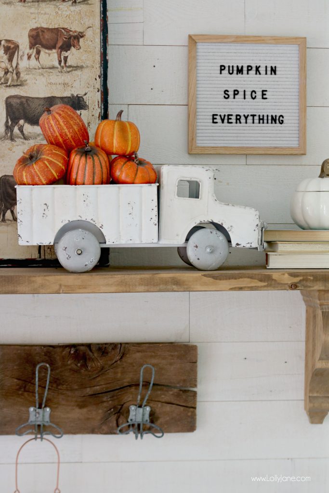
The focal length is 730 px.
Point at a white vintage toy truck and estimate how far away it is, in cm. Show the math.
Position in the image: (137, 220)
Opposite edges: (19, 218), (263, 224)
Span in the image = √((263 − 19)² + (224 − 218)²) = 244 px
Physical span ≈ 46.3 cm
Distance = focal length × physical span ÷ span in the image = 730 × 46.3 ÷ 244 = 138.5 cm
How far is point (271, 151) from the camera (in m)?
1.593
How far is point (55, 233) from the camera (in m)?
1.369
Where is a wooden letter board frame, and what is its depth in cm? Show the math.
Position in the image: (193, 95)
Opposite edges: (194, 34), (293, 154)
Span in the image = √((293 − 194)² + (154 − 34)²) = 156 px
Physical span ≈ 33.6 cm
Distance = focal length × physical span ÷ span in the image = 730 × 33.6 ÷ 156 = 157.2 cm
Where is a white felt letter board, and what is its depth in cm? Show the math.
Position in the image: (246, 95)
Opposite edges: (205, 34), (291, 154)
Span in the image = √((291 − 205)² + (154 − 34)²) = 148 px
Physical span ≈ 32.0 cm
Distance = focal length × physical span ÷ span in the image = 730 × 32.0 ÷ 148 = 157.8 cm
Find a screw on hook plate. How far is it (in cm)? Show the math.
Position in the image: (141, 413)
Opposite edges: (136, 439), (148, 365)
Span in the image = √((148 − 136)² + (439 − 365)²) = 75 px
Physical span ≈ 16.2 cm
Distance = focal length × physical span ÷ span in the image = 730 × 16.2 ÷ 75 = 157.7 cm
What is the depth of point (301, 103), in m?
1.593
